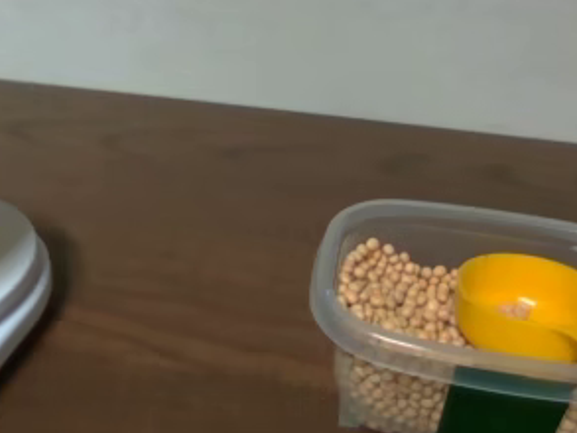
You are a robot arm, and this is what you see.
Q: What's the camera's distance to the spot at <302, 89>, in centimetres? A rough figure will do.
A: 62
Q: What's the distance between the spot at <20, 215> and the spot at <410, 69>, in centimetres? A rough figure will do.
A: 37
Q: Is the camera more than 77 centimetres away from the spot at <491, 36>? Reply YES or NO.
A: NO
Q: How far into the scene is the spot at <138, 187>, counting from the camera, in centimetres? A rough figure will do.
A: 49
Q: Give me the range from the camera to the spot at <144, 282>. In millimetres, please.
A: 394
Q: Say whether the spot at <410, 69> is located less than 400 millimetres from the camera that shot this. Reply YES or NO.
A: NO
